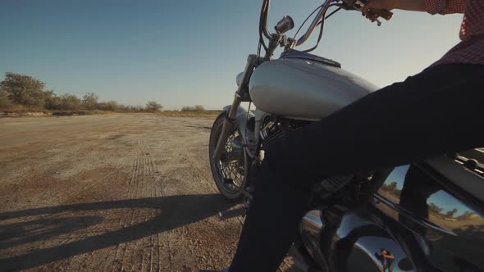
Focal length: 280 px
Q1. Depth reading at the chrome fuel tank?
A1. 0.982 m

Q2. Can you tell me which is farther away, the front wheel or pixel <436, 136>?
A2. the front wheel

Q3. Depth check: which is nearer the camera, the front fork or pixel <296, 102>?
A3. pixel <296, 102>

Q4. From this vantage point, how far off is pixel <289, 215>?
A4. 0.839 m

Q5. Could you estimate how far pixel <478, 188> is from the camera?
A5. 0.718 m

